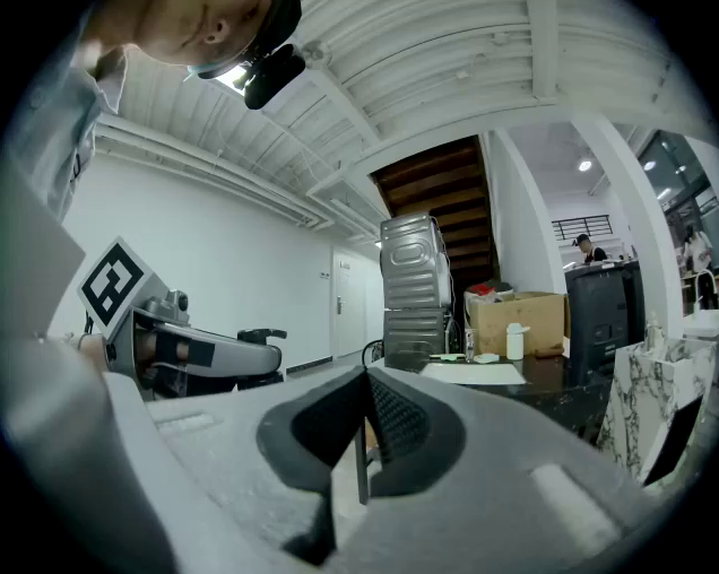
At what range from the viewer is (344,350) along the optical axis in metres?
3.11

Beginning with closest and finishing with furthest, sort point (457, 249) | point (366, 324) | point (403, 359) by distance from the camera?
point (403, 359), point (457, 249), point (366, 324)

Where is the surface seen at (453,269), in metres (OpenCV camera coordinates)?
(1.572, -0.285, 2.606)

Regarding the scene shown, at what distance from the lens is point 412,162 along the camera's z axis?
1.64 m

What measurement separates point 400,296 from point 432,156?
159.9 centimetres

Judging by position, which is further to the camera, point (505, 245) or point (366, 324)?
point (366, 324)

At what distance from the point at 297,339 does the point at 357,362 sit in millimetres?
1164

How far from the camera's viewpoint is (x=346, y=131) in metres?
1.37

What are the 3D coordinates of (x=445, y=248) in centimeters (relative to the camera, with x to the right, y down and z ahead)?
(137.3, -61.5, 248.4)

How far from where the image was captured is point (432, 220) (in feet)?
4.48

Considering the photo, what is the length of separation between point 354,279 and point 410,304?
2281 millimetres

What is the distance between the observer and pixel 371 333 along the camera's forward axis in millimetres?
3817

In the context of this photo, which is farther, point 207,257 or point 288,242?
point 288,242

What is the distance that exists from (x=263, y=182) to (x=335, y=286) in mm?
2007

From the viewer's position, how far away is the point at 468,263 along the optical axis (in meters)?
2.48

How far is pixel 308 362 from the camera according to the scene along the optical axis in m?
2.47

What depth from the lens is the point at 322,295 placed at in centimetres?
286.6

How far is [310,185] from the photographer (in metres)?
2.14

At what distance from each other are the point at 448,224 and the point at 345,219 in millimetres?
1536

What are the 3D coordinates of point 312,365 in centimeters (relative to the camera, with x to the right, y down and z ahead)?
(-73.5, 123.4, 250.3)

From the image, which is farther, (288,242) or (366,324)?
(366,324)

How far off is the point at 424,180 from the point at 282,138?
169.4 centimetres

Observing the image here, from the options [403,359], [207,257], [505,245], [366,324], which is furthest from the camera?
[366,324]
